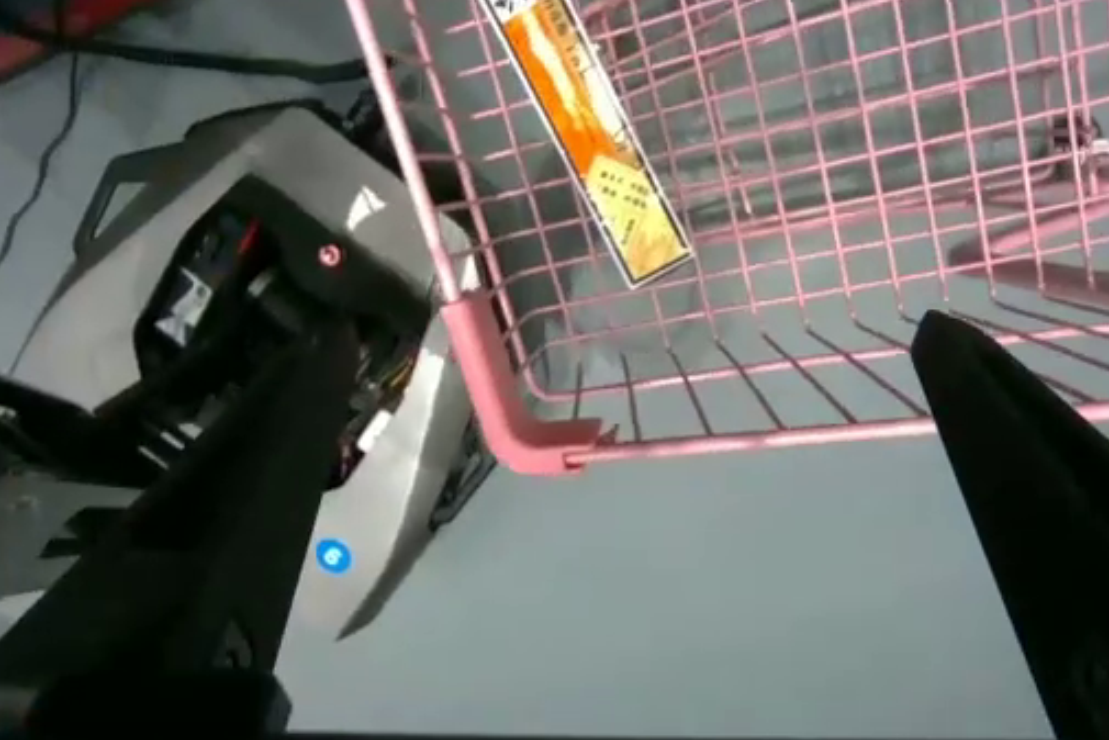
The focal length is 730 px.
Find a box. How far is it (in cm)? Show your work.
Position in the image: (585, 128)
Edge pixels: (548, 129), (615, 95)
Span in pixels = √((615 - 548)² + (129 - 95)²) = 75 px
Actual span ≈ 3.9 cm
Distance = focal length · actual span / span in pixels = 730 · 3.9 / 75 = 38.0 cm
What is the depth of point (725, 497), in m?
1.096
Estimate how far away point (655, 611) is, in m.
1.201
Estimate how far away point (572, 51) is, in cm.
36.1
